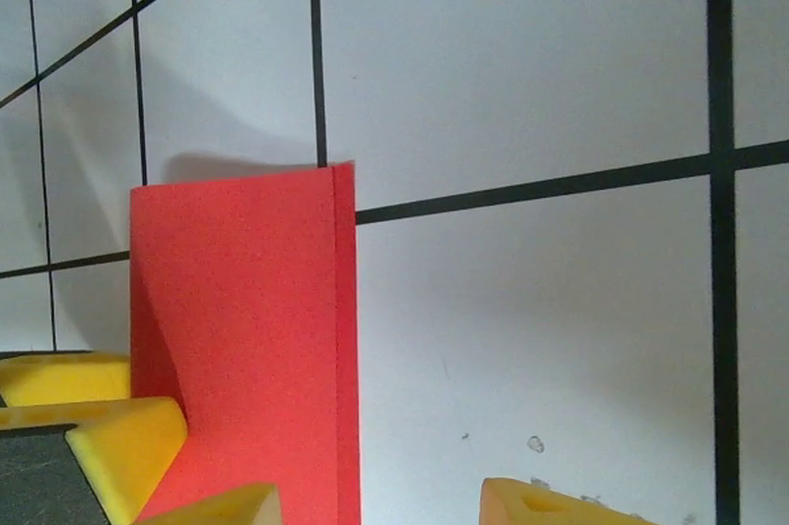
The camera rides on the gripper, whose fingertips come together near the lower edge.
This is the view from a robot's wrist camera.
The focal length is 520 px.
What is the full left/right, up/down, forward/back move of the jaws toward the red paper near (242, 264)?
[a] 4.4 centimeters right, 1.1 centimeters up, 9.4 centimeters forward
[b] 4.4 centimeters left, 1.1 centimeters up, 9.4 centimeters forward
[b] 4.4 centimeters left, 1.1 centimeters up, 9.4 centimeters forward
